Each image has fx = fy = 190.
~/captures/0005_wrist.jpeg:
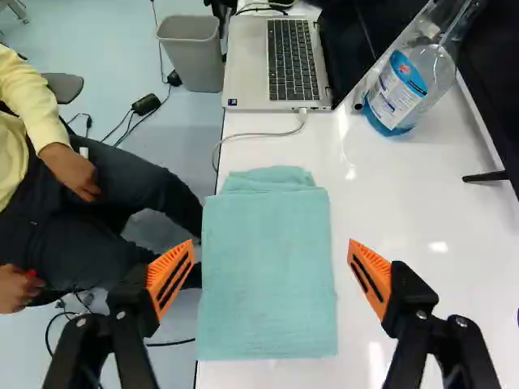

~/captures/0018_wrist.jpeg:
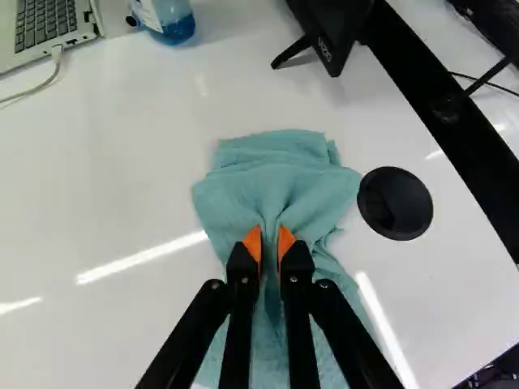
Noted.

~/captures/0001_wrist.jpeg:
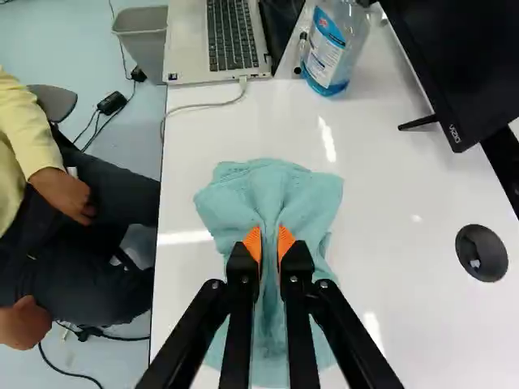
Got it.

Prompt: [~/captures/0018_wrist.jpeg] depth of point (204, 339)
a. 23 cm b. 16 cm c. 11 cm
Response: c. 11 cm

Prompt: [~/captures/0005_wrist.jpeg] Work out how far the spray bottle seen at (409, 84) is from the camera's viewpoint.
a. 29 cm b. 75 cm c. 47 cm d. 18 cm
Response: a. 29 cm

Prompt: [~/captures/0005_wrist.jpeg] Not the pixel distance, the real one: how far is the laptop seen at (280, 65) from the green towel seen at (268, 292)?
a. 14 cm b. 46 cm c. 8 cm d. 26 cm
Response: b. 46 cm

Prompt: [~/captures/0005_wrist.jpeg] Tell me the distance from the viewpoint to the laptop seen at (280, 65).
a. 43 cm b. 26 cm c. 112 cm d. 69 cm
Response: a. 43 cm

